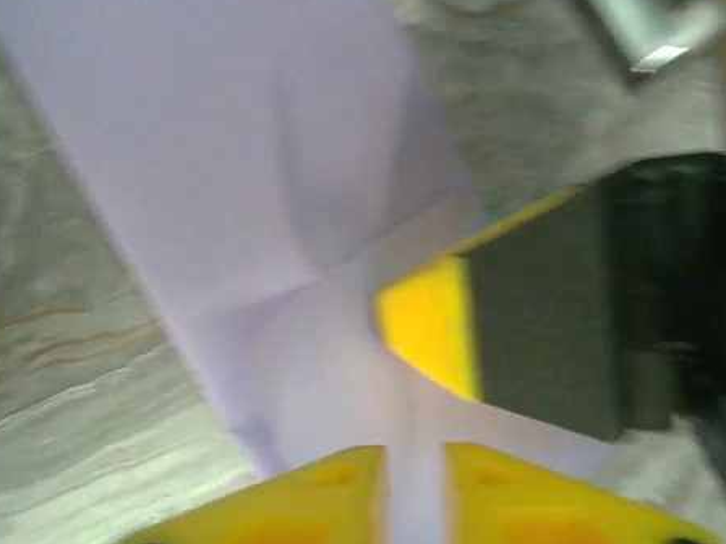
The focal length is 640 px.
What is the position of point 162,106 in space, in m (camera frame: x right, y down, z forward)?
(-0.049, -0.041, 0.157)

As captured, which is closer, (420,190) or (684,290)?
(684,290)

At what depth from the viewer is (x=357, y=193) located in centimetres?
18.0

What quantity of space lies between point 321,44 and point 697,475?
21.4 cm

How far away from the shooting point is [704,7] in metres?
0.13

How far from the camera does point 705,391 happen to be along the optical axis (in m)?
0.13

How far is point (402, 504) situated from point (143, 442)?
76 millimetres

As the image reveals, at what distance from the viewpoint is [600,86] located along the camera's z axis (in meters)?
0.22

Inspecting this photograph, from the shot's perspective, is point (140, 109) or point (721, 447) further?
point (140, 109)

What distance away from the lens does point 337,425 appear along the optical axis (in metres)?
0.18

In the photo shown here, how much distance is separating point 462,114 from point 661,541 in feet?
0.50

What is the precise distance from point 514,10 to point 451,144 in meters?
0.05

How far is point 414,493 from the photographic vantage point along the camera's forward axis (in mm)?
189

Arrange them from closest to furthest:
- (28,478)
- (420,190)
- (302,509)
(302,509) → (28,478) → (420,190)

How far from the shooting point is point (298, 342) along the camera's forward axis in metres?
0.17

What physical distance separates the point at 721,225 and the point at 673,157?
18 millimetres

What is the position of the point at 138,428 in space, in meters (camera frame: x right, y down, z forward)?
(-0.053, 0.037, 0.156)

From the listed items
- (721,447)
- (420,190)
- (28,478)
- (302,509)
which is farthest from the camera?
(420,190)

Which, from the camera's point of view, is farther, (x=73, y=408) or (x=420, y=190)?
(x=420, y=190)

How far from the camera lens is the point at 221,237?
0.16 m

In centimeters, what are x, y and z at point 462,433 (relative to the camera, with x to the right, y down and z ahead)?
(3.1, 4.9, 19.7)

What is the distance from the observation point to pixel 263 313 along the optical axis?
6.65 inches

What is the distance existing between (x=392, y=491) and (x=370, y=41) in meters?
0.13
